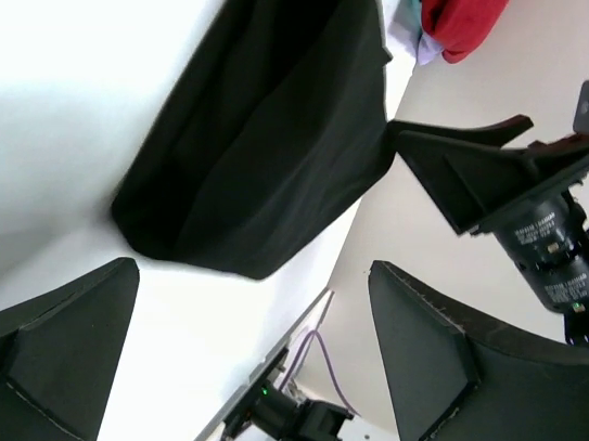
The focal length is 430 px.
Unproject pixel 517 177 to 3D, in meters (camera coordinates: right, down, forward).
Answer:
(0.154, -0.030, 0.303)

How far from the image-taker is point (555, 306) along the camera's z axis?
0.362m

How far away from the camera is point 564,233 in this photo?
1.089ft

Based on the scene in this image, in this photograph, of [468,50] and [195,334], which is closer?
[195,334]

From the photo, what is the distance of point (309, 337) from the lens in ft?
2.797

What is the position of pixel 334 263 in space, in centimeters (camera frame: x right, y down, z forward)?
(7.1, 7.8, 77.2)

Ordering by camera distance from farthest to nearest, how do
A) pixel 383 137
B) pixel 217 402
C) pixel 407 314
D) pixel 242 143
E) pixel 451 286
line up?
pixel 451 286 > pixel 217 402 > pixel 383 137 > pixel 242 143 > pixel 407 314

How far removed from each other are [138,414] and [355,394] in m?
0.717

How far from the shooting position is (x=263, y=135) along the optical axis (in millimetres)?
175

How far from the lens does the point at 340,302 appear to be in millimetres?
853

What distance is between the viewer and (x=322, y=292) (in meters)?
0.828

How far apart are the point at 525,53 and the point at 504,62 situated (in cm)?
2.6

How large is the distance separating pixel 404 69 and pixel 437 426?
0.544 meters

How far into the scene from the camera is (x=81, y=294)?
0.344 feet

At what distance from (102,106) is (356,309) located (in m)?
0.755

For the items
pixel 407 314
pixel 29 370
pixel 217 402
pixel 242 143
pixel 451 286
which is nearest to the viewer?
pixel 29 370

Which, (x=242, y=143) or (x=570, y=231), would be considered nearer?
(x=242, y=143)

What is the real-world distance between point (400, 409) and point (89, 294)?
8.9cm

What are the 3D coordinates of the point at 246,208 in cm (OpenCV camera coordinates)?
(-2.0, -0.5, 18.0)

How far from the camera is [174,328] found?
28.2 centimetres

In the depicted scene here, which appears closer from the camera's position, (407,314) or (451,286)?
(407,314)

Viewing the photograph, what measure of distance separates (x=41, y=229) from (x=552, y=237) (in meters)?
0.339

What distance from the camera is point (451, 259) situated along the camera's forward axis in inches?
28.74
